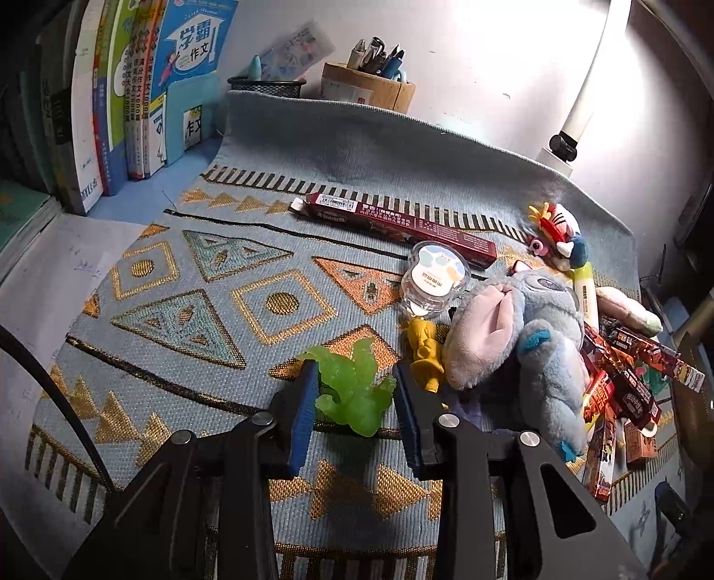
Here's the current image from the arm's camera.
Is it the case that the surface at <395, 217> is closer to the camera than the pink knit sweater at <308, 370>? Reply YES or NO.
I can't see the pink knit sweater here.
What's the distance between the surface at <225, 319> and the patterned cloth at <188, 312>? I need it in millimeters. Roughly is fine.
The patterned cloth at <188, 312> lies at a distance from the surface at <225, 319> of about 23 mm.
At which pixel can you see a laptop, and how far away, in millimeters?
This photo doesn't show any laptop.
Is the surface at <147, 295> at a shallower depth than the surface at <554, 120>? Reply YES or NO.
YES.
